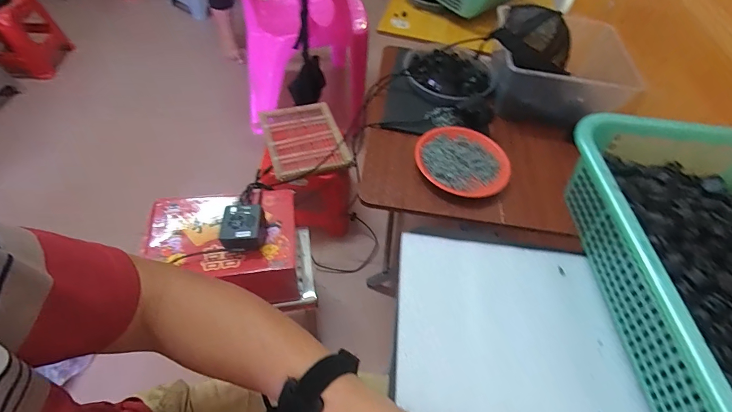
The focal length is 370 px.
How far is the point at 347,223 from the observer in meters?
1.187

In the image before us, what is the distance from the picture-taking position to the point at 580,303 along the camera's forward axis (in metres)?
0.375

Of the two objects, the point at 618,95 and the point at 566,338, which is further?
the point at 618,95

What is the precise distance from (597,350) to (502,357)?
92 millimetres

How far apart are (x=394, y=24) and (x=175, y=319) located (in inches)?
48.52

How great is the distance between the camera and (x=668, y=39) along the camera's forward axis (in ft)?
2.775

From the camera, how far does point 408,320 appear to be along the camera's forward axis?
13.90 inches

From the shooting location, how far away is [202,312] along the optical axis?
1.008 feet

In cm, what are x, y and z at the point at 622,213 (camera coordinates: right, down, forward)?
(23.2, 0.6, 33.2)

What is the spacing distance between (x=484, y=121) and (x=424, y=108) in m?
0.151

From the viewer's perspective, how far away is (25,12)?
149.9cm

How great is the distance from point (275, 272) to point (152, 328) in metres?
0.393

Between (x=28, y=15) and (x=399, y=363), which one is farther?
(x=28, y=15)

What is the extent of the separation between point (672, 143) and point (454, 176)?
368 mm

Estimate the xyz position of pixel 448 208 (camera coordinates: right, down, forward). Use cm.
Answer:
(16.1, 0.6, 71.6)

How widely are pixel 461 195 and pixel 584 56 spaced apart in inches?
24.38

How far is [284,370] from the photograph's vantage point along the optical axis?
0.280 meters

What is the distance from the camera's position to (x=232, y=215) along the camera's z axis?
70.5cm

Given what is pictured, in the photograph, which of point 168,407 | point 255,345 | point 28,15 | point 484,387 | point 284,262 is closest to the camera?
point 255,345

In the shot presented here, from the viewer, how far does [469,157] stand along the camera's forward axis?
31.25 inches

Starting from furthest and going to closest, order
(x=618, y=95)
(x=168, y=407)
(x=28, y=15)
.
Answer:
(x=28, y=15), (x=618, y=95), (x=168, y=407)

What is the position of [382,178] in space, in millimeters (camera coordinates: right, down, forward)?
(32, -54, 726)

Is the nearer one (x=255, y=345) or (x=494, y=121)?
(x=255, y=345)
